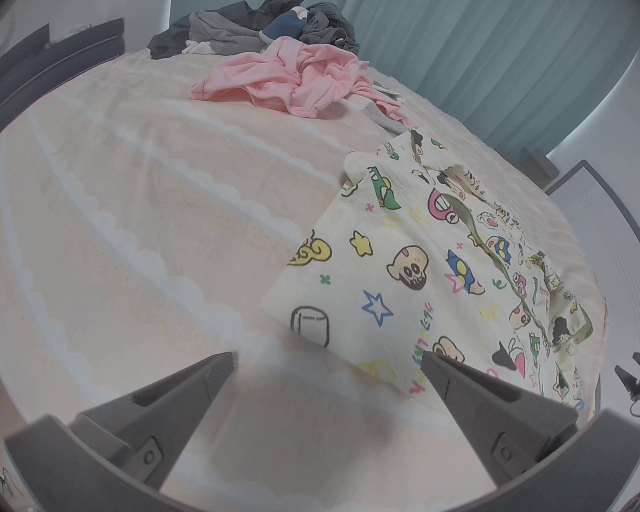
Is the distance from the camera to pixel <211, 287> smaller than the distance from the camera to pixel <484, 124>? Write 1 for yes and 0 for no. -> 1
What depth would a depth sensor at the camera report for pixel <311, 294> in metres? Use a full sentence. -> Pixel <311, 294> is at a depth of 0.13 meters.
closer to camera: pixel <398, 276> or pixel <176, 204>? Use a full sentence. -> Of pixel <398, 276> and pixel <176, 204>, the camera is closer to pixel <176, 204>.
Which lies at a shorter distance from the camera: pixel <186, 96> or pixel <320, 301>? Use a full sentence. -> Between pixel <186, 96> and pixel <320, 301>, the one more in the foreground is pixel <320, 301>.
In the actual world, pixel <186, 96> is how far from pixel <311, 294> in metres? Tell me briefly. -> Straight-line distance, pixel <186, 96> to pixel <311, 294>: 0.31 meters.
